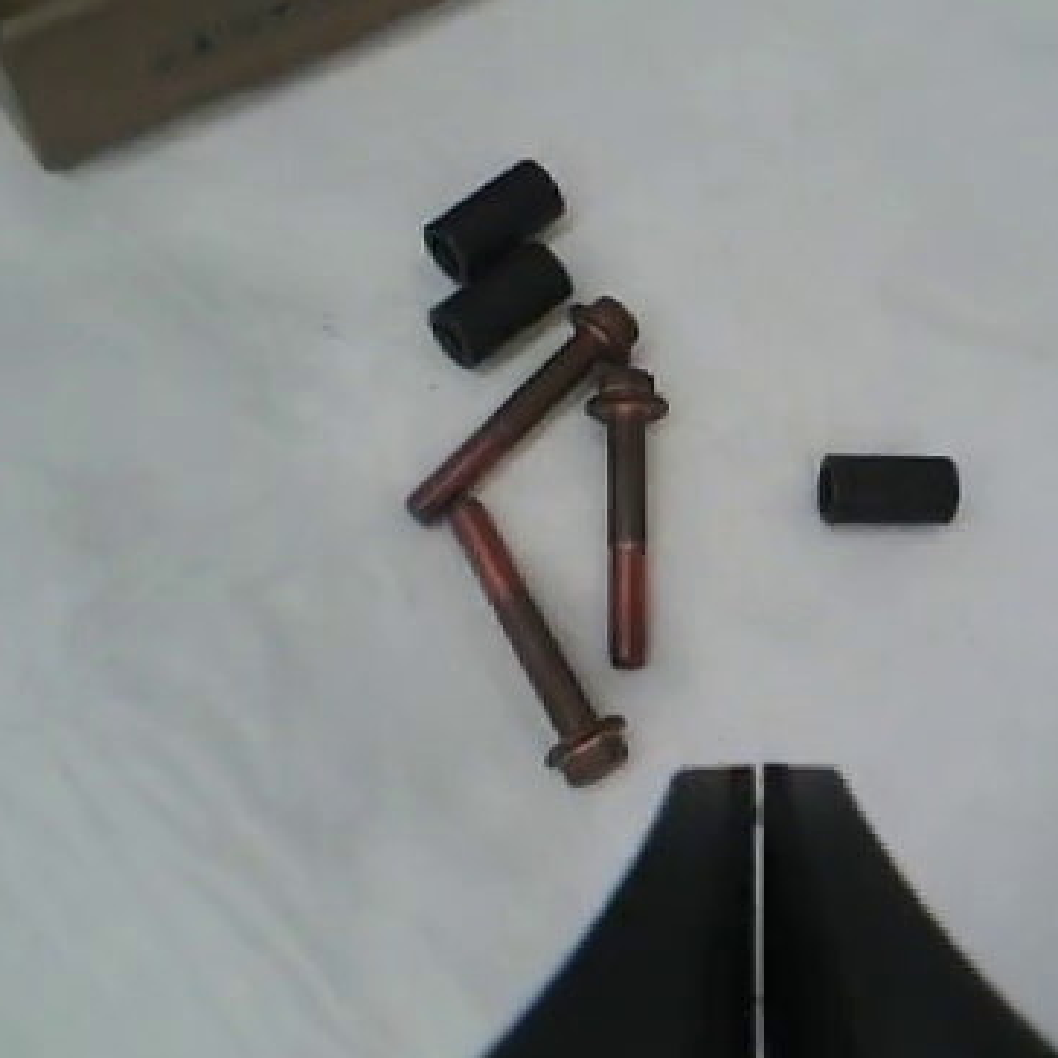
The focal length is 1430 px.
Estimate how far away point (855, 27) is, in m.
0.43
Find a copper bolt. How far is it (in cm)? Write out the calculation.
Pixel: (603, 324)
Edges: (416, 518), (626, 308)
Apparent span = sqrt((626 - 416)**2 + (518 - 308)**2) = 297 px
Physical span ~ 7.4 cm
Distance from the camera = focal length * physical span / apparent span = 1430 * 7.4 / 297 = 35.6 cm
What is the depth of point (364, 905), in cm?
31.5
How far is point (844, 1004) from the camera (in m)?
0.08
